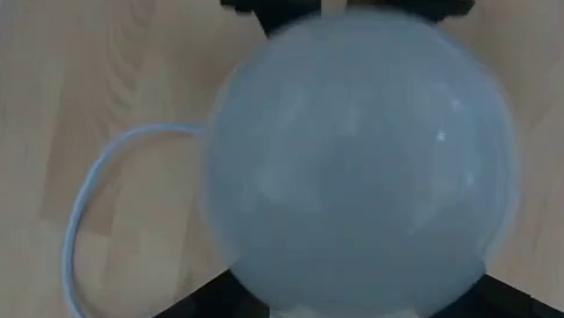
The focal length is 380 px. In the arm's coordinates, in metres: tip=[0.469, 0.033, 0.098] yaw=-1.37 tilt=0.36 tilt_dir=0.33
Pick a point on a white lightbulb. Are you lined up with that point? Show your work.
White lightbulb: pixel (359, 167)
Spot straight below the gripper: (346, 262)
Gap right in the image ≈ 0.000 m
Gap up in the image ≈ 0.024 m
Image right, in the arm's axes = (cos(yaw), sin(yaw)) = (cos(-1.37), sin(-1.37)) = (0.199, -0.980)
Image up, in the arm's axes = (-sin(yaw), cos(yaw)) = (0.980, 0.199)
Move = gap right * image right + gap up * image up = 0.000 * (0.199, -0.980) + 0.024 * (0.980, 0.199) = (0.024, 0.005) m
Target = tip + move = (0.469, 0.033) + (0.024, 0.005) = (0.493, 0.038) m
Length of the move = sqrt(0.024^2 + 0.005^2) = 0.025 m
Lined up (within 0.02 m)? 0.025 >= 0.02, so no
